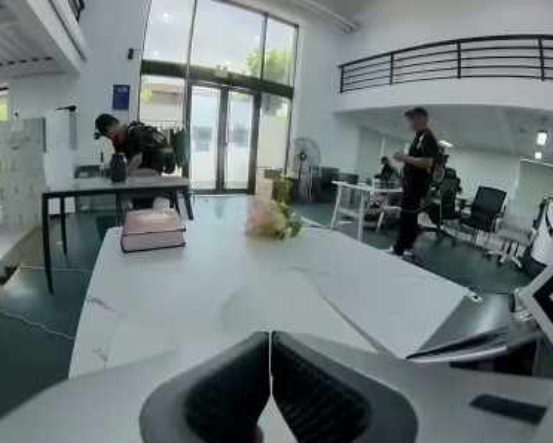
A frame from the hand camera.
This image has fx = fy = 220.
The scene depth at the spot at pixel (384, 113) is 4.9 m.
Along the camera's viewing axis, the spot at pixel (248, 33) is 4.1 m out.
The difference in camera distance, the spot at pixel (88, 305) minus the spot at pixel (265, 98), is -4.5 m.
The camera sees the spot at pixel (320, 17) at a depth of 4.5 m.
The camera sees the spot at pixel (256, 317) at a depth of 0.3 m.
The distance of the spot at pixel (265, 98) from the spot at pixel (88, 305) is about 5.4 m.
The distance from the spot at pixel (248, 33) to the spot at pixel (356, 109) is 3.1 m.
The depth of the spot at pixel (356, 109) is 5.1 m.
